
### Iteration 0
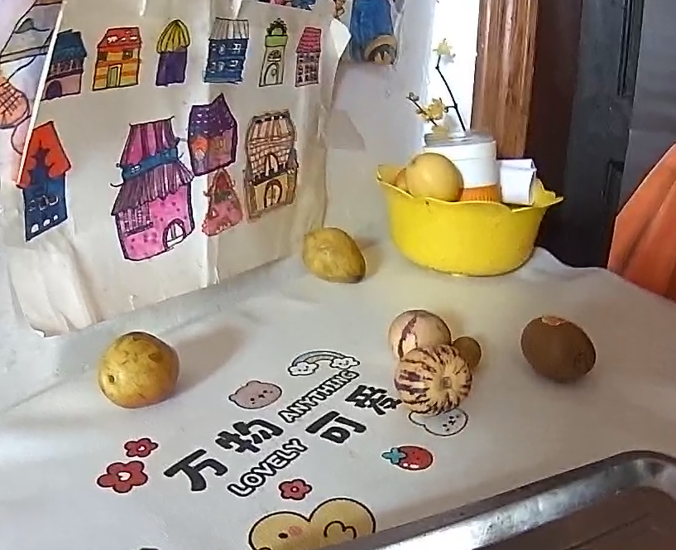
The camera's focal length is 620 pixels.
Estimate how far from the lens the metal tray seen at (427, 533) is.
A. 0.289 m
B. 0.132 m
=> A

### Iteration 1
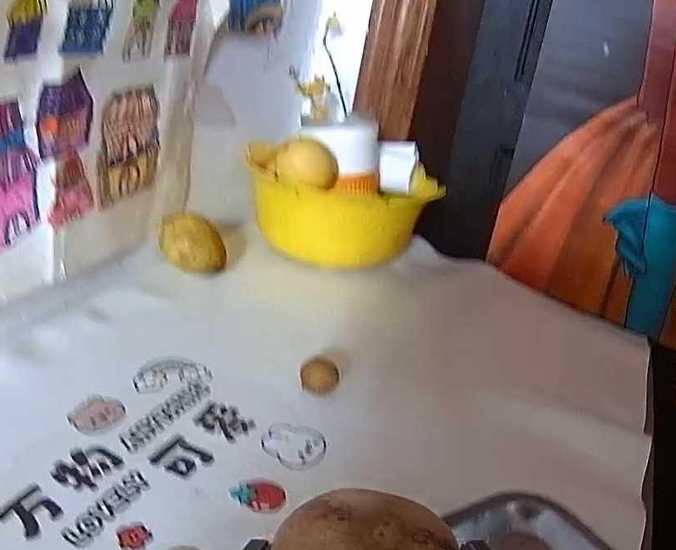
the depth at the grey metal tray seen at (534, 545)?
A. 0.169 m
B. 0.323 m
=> B

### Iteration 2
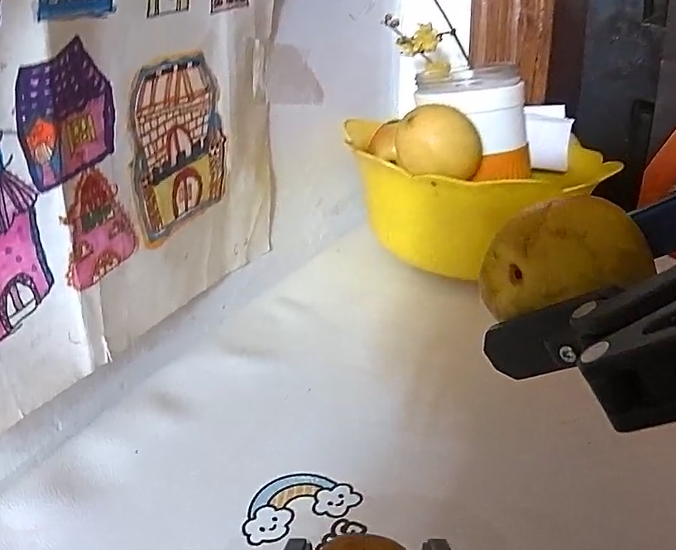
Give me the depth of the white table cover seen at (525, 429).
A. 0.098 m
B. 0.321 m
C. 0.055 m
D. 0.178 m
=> B
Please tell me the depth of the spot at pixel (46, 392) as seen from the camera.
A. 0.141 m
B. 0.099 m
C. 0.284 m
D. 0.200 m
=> C
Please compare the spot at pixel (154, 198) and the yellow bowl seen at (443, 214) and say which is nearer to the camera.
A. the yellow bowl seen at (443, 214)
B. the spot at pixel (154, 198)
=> B
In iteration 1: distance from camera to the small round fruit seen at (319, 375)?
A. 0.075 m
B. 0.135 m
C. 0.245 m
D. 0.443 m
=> D
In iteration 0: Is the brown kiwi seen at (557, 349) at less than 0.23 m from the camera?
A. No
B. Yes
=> A
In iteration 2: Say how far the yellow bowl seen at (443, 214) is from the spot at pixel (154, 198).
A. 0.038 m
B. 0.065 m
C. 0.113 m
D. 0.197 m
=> D
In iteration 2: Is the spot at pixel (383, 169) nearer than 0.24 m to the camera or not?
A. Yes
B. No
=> B
